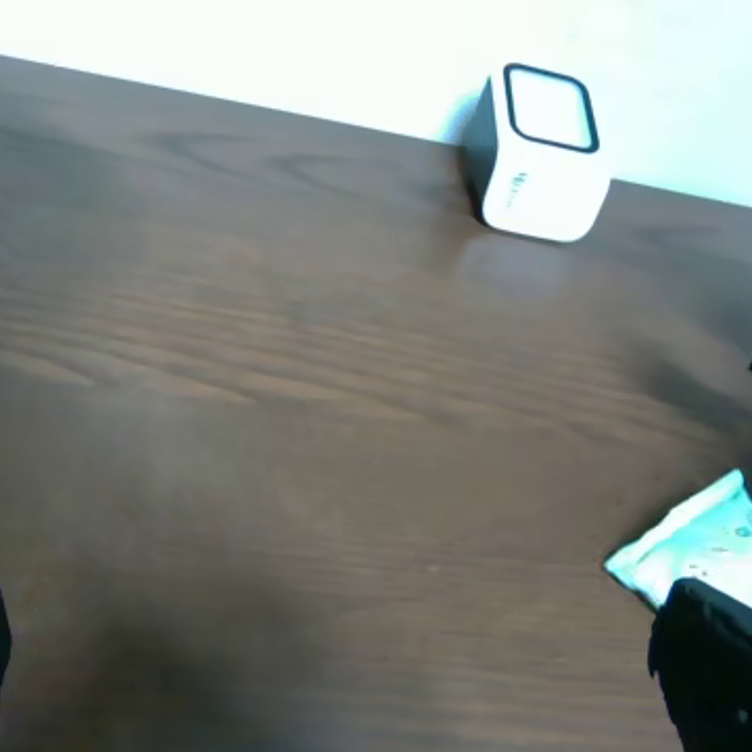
how far forward must the claw go to be level with the packet
Give it in mm. A rough figure will do. Reply in plain English. The forward offset of the packet from the gripper's fingertips along the gripper's axis is 169 millimetres.
Does the end effector have to travel left to line up with the packet? No
